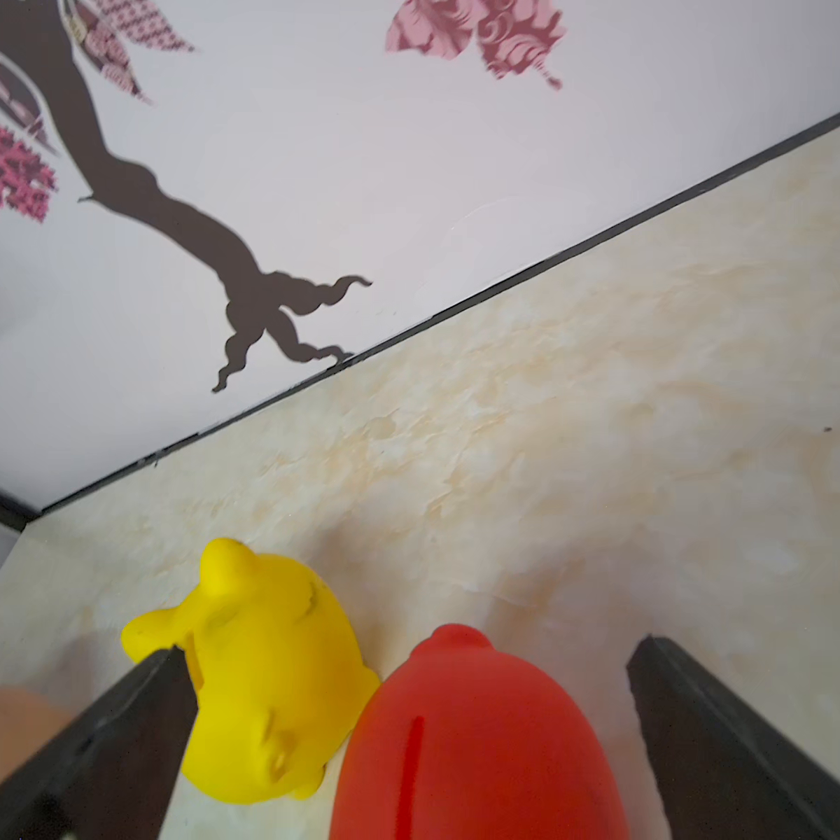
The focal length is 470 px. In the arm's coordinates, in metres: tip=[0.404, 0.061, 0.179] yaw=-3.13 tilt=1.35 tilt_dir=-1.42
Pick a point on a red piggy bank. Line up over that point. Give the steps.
Red piggy bank: pixel (477, 735)
Spot straight below the gripper: (551, 771)
Offset right in the picture: about -0.018 m
Offset up in the picture: about 0.008 m
Picture right, in the arm's axes = (cos(yaw), sin(yaw)) = (cos(-3.13), sin(-3.13)) = (-1.000, -0.012)
Picture up, in the arm's axes = (-sin(yaw), cos(yaw)) = (0.012, -1.000)
Move = offset right * picture right + offset up * picture up = -0.018 * (-1.000, -0.012) + 0.008 * (0.012, -1.000) = (0.018, -0.008) m
Goal = tip + move = (0.404, 0.061) + (0.018, -0.008) = (0.422, 0.053) m
Distance to move = sqrt(0.018^2 + (-0.008)^2) = 0.01970 m
Already lined up (within 0.02 m)? 0.01970 < 0.02, so yes
